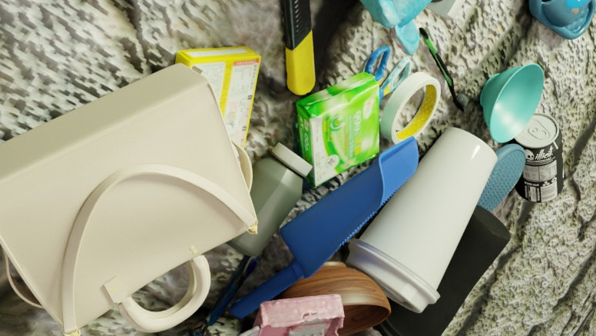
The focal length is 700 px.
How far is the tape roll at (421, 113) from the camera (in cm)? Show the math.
Edges: (427, 73), (391, 142)
Physical span across the view ~ 9.5 cm
Span in the image = sqrt((427 - 391)**2 + (142 - 73)**2) = 78 px
Distance from the camera = focal length * physical span / span in the image = 700 * 9.5 / 78 = 85.3 cm
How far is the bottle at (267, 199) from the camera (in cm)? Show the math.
Edges: (295, 153), (232, 248)
Physical span across the view ~ 11.5 cm
Span in the image = sqrt((295 - 232)**2 + (248 - 153)**2) = 114 px
Distance from the camera = focal length * physical span / span in the image = 700 * 11.5 / 114 = 70.6 cm
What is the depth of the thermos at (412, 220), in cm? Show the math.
Edges: (495, 152), (380, 288)
Physical span across the view ~ 23.0 cm
Span in the image = sqrt((495 - 380)**2 + (288 - 152)**2) = 178 px
Distance from the camera = focal length * physical span / span in the image = 700 * 23.0 / 178 = 90.4 cm
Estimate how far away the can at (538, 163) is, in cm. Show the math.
Edges: (538, 113), (540, 202)
Physical span across the view ~ 14.1 cm
Span in the image = sqrt((540 - 538)**2 + (202 - 113)**2) = 89 px
Distance from the camera = focal length * physical span / span in the image = 700 * 14.1 / 89 = 110.9 cm
